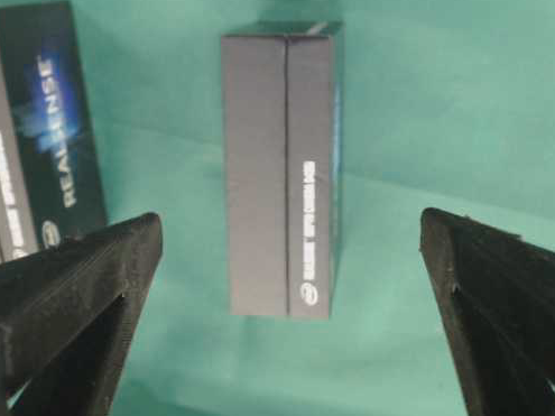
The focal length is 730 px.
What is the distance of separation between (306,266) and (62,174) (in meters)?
0.153

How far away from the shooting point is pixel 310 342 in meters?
0.478

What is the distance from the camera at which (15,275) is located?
0.111 metres

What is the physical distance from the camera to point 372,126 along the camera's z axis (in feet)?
1.403

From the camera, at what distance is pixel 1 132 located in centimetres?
37.0

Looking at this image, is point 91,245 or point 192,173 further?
point 192,173

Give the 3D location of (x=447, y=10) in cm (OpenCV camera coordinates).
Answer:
(9.4, -10.9, 40.1)

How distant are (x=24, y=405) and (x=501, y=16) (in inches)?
13.82

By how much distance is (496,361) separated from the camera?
0.125 metres

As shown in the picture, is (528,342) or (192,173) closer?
(528,342)

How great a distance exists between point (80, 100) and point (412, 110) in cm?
19.7

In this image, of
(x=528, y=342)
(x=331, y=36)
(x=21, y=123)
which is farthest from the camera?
(x=21, y=123)

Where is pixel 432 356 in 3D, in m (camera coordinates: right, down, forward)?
(0.099, 0.095, 0.468)

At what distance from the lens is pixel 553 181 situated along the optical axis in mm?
422

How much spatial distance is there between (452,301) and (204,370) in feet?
1.238

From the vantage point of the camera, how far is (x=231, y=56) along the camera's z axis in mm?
334

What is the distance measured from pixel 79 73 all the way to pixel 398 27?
190mm

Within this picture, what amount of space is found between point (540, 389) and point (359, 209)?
326 millimetres

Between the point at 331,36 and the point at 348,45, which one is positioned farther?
the point at 348,45

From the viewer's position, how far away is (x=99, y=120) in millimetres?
451

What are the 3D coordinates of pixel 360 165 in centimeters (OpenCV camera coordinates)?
(5.0, -2.6, 43.6)

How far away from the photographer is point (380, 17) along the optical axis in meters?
0.408

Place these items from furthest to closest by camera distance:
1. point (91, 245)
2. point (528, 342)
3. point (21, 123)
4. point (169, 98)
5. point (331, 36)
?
point (169, 98), point (21, 123), point (331, 36), point (91, 245), point (528, 342)
